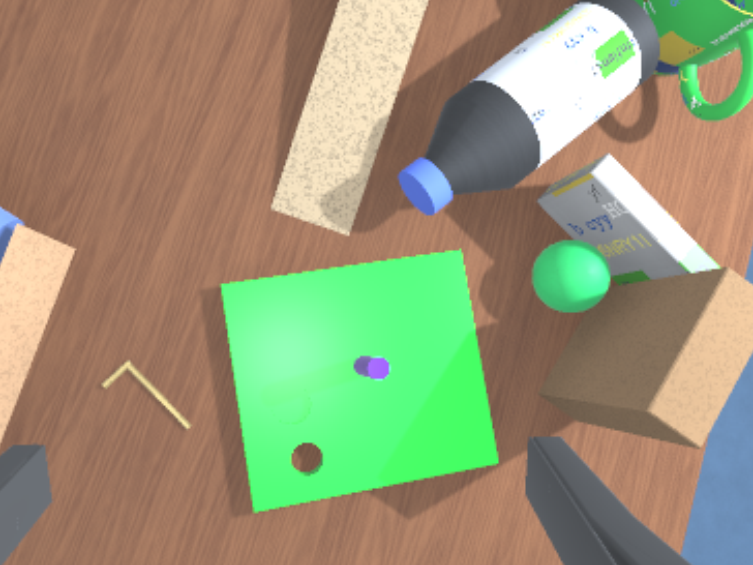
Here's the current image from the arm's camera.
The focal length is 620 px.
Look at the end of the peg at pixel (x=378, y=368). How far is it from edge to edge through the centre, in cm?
1.1
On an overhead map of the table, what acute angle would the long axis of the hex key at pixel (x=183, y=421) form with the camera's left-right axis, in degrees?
45
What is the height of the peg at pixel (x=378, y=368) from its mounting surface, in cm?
4.4
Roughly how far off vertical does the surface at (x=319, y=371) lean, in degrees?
90
